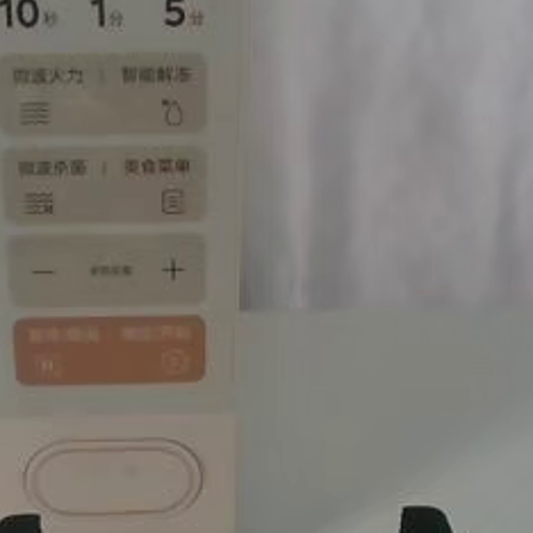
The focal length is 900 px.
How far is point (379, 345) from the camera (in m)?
0.482
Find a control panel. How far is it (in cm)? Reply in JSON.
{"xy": [92, 144], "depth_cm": 25.6}
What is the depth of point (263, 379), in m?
0.444
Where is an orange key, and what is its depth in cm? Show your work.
Position in the image: (108, 354)
Edge pixels: (14, 352), (205, 348)
Size in the image = sqrt((205 - 14)^2 + (352 - 348)^2) = 191 px
True size ≈ 5.9 cm
Depth = focal length * true size / size in the image = 900 * 5.9 / 191 = 27.8 cm
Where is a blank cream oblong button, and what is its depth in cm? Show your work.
Position in the image: (115, 477)
Edge pixels: (25, 480), (201, 475)
Size in the image = sqrt((201 - 25)^2 + (480 - 475)^2) = 176 px
True size ≈ 5.7 cm
Depth = focal length * true size / size in the image = 900 * 5.7 / 176 = 29.1 cm
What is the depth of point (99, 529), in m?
0.299
